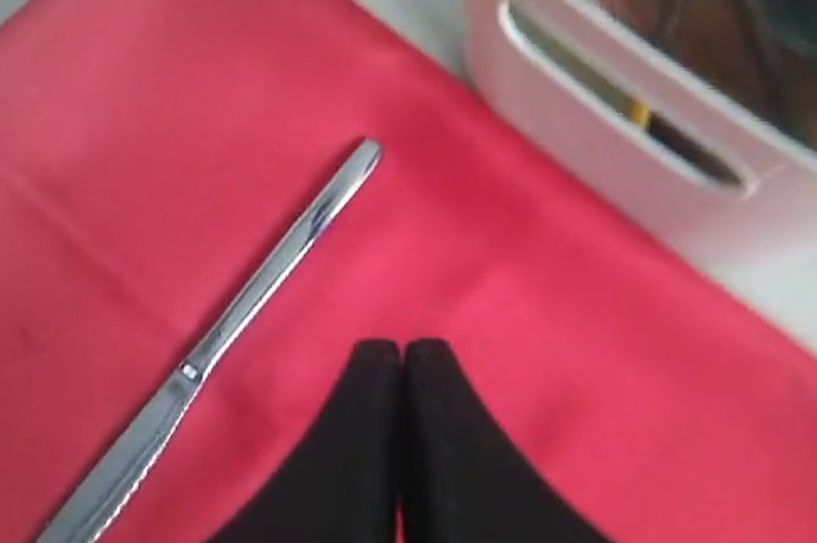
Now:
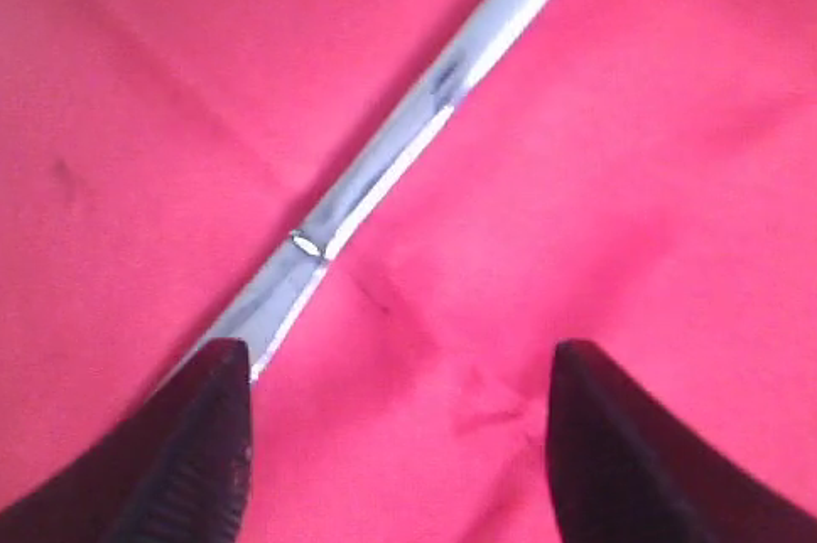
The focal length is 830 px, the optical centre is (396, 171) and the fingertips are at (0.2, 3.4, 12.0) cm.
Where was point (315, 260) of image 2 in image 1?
[195, 381]
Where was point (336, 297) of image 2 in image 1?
[209, 404]
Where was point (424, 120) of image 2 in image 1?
[271, 282]
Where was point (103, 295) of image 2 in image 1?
[47, 417]
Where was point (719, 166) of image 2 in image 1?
[452, 304]
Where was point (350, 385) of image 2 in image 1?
[218, 462]
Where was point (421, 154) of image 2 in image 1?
[265, 306]
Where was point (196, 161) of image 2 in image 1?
[115, 321]
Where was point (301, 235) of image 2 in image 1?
[188, 365]
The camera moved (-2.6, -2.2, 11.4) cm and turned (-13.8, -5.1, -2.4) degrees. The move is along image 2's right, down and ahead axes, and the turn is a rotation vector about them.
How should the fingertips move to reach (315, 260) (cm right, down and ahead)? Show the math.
Same point in image 1: (195, 381)
Lens distortion: small
With the camera's turn undone = (195, 381) rotated by (13.8, 5.1, 2.4) degrees = (273, 168)
Parallax in y = 168 - 260 = -92 px
Pixels from centre = 168 - 171 = -3 px
Depth = (focal length · move down - pixels from centre · move ahead) / parallax = (830 · (-2.2) - (-3) · 11.4) / (-92) = (-1826 - (-34.2)) / (-92) = -1791.8 / (-92) = 19.5 cm
Right of the camera = (x - centre x) · depth / focal length = (315 - 396) · 19.5 / 830 = -1.9 cm
Down from the camera = (y - centre y) · depth / focal length = (260 - 171) · 19.5 / 830 = 2.1 cm
From the fingertips = (right, down, depth) - fingertips = (-1.9, 2.1, 19.5) - (0.2, 3.4, 12.0) = (-2.1, -1.3, 7.5) cm
Is that point where the fingertips would close? no
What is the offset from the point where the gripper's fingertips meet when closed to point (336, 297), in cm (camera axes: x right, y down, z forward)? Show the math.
Same point in image 1: (209, 404)
Lens distortion: small
With the camera's turn undone = (209, 404) rotated by (13.8, 5.1, 2.4) degrees = (286, 190)
Parallax in y = 190 - 297 = -107 px
Pixels from centre = 190 - 171 = 19 px
Depth = (focal length · move down - pixels from centre · move ahead) / parallax = (830 · (-2.2) - 19 · 11.4) / (-107) = (-1826 - 216.6) / (-107) = -2042.6 / (-107) = 19.1 cm
Right of the camera = (x - centre x) · depth / focal length = (336 - 396) · 19.1 / 830 = -1.4 cm
Down from the camera = (y - centre y) · depth / focal length = (297 - 171) · 19.1 / 830 = 2.9 cm
From the fingertips = (right, down, depth) - fingertips = (-1.4, 2.9, 19.1) - (0.2, 3.4, 12.0) = (-1.6, -0.5, 7.1) cm
Is that point where the fingertips would close? no
